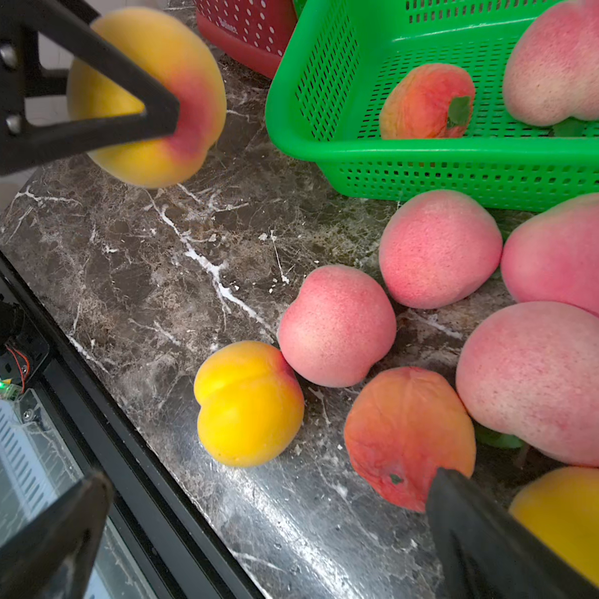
The TCP must translate sideways to align with the yellow peach at <157, 51>, by 5.4cm left.
Measured at the fingertips, my distance to the orange-red peach at <409, 436> is 11.1cm.
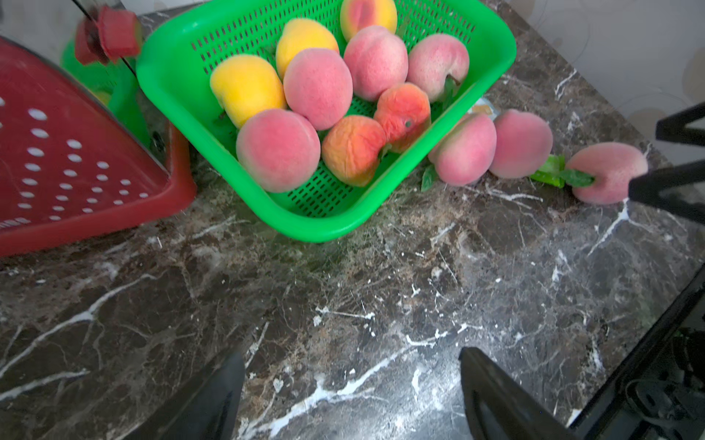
The TCP must translate sideways to align with the green basket at <176, 84>, by 17.1cm left.
